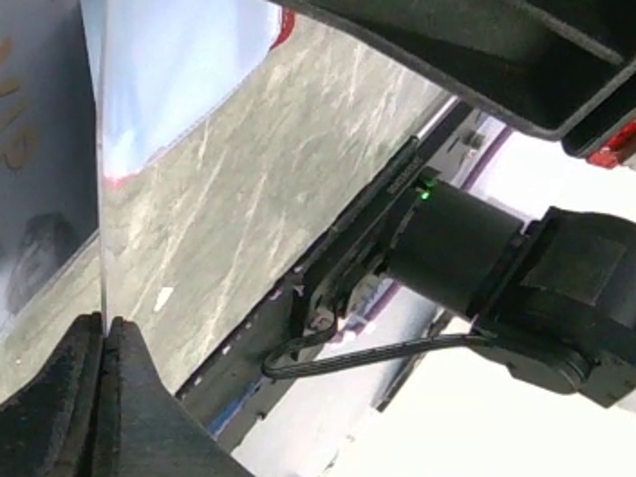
How much distance separates the camera from the spot at (371, 407)? -> 90.0 cm
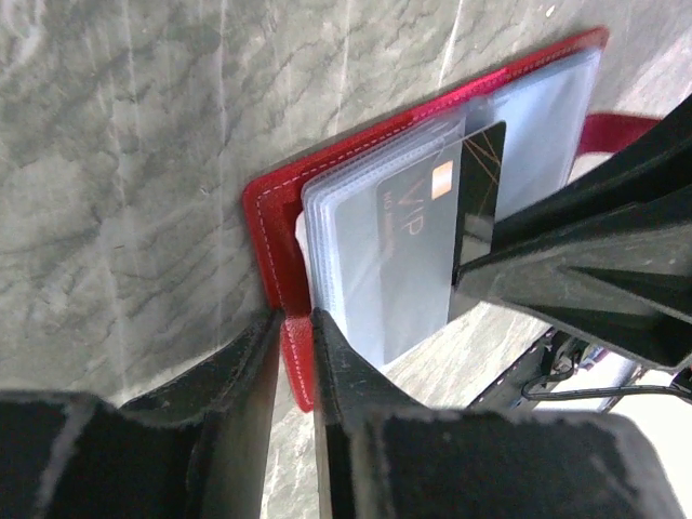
How much distance separates the camera from the spot at (607, 317)? -> 17.7 cm
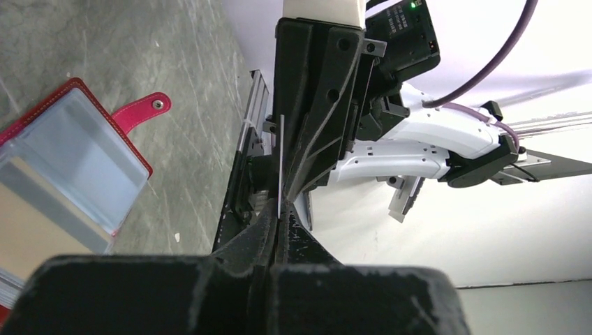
How much distance separates the camera from the spot at (558, 255)? -> 192.2 cm
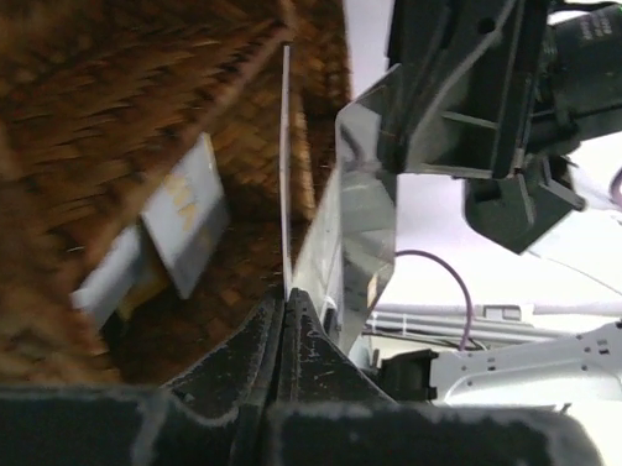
How much distance separates the camera from the spot at (413, 356)? -> 61.1 cm
